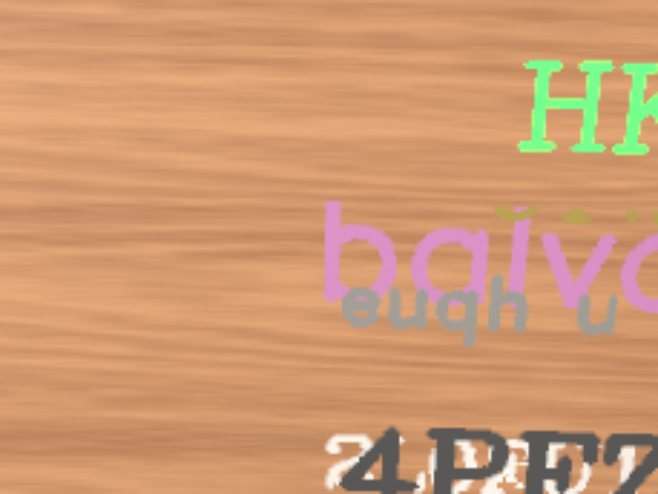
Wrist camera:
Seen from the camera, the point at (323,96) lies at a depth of 0.167 meters.
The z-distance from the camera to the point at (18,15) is 0.165 meters.
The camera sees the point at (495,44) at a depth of 0.164 meters.
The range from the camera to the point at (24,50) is 0.167 meters.
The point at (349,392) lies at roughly 0.183 meters from the camera.
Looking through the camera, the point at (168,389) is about 0.183 meters away.
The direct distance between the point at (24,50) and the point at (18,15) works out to 0.004 meters.
